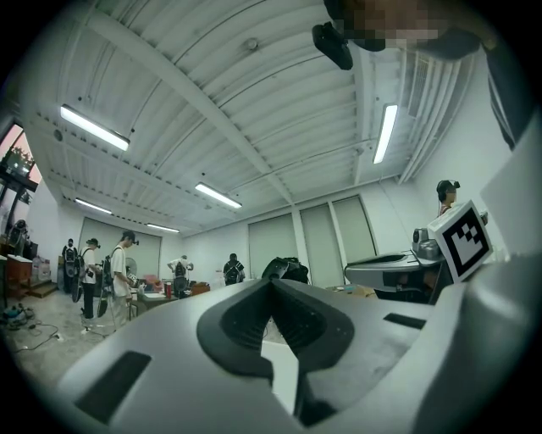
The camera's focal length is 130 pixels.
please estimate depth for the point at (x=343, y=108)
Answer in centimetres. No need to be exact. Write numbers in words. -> one hundred thirty-one centimetres
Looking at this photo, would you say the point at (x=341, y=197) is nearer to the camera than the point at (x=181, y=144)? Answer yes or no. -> no
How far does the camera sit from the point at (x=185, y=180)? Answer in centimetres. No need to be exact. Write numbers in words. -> two hundred forty-four centimetres
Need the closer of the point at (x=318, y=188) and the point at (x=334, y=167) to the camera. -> the point at (x=334, y=167)
